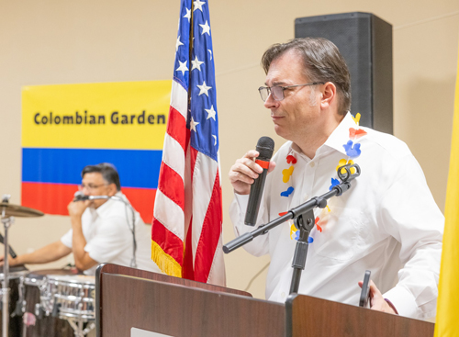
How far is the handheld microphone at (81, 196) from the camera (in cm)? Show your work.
Edges: (72, 200), (89, 198)
Physical size parallel to the image plane ≈ 13.0 cm
Apparent size = sqrt((89 - 72)^2 + (200 - 198)^2) = 17 px
Focal length ≈ 530 px
Distance = focal length * physical size / apparent size = 530 * 13.0 / 17 = 405.3 cm
